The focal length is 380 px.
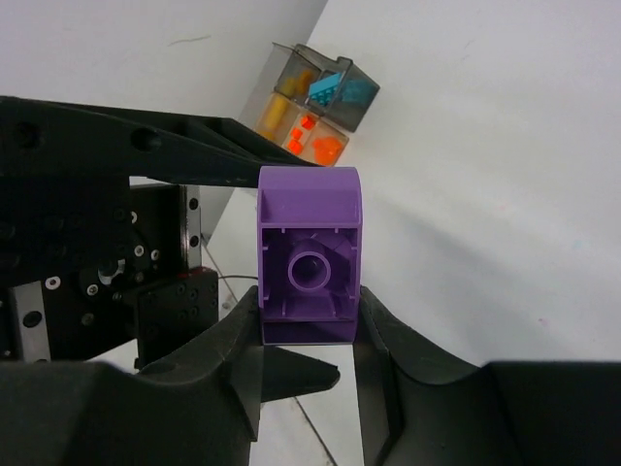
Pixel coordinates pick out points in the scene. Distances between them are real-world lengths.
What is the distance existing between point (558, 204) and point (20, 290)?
37.2 centimetres

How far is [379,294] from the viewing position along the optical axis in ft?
1.449

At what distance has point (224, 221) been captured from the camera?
0.758 metres

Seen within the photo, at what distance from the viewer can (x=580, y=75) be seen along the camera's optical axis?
0.337m

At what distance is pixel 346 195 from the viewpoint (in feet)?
0.396

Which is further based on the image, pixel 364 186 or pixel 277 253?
pixel 364 186

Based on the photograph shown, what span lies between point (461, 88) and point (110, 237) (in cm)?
40.4

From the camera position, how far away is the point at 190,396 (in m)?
0.052

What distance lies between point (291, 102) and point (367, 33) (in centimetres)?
15.3

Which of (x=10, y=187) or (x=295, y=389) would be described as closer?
(x=10, y=187)

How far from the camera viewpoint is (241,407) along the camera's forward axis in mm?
86

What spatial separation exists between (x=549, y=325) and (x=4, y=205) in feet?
1.170

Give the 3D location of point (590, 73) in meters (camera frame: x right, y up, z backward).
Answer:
(0.242, 0.143, -0.332)

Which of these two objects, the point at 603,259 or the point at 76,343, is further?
the point at 603,259

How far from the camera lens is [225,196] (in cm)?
85.8

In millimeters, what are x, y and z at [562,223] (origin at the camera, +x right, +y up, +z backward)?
(209, 10, -320)

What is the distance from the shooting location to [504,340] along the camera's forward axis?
13.05 inches

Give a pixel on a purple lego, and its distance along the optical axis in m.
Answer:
[310, 254], 0.120 m
